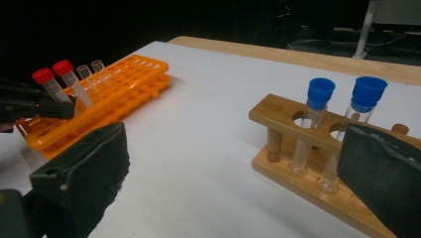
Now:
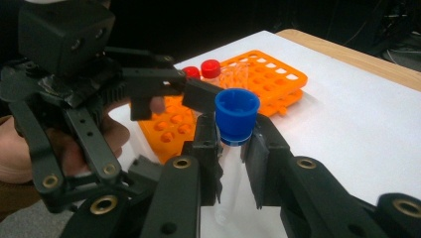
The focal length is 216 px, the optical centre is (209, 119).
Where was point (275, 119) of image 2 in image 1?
[151, 102]
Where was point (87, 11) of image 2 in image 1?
out of view
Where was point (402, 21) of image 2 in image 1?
[289, 19]
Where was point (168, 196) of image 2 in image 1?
on the gripper
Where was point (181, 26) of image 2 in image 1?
[95, 55]
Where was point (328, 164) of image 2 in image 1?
[186, 121]
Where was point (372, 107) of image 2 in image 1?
[224, 76]
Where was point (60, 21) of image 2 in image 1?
out of view
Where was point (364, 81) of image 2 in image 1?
[222, 60]
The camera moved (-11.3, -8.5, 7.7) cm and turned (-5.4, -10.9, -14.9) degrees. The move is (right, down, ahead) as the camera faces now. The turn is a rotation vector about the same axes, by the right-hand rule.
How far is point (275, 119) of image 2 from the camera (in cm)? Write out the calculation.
In image 1: (151, 102)
Lens distortion: small
Without the rotation = (151, 102) rotated by (5.4, 10.9, 14.9) degrees = (201, 73)
Disparity in x = 201 - 275 = -74 px
Pixels from centre = 201 - 209 = -8 px
Depth = (focal length × move right - pixels from centre × move ahead) / disparity = (216 × (-11.3) - (-8) × 7.7) / (-74) = (-2440.8 - (-61.6)) / (-74) = -2379.2 / (-74) = 32.2 cm
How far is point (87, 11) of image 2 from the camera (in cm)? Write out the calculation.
In image 1: out of view, so can't triangulate
Depth ≈ 11.5 cm
